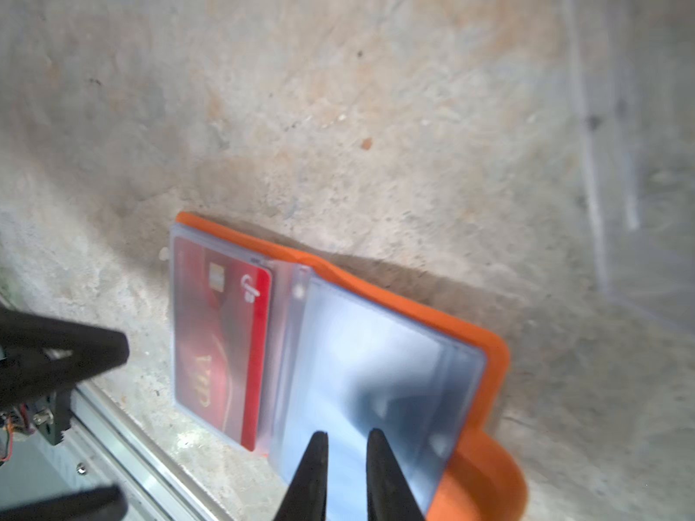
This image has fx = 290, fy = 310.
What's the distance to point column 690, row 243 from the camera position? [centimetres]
That's 7.3 centimetres.
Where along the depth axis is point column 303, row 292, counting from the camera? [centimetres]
About 11.0 centimetres.
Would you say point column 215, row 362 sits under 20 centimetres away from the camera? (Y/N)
Y
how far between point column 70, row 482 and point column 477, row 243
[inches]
Straight line: 15.2 inches.
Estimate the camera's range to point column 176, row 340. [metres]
0.142 metres.
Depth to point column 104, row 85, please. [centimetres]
Roughly 14.6 centimetres from the viewpoint.
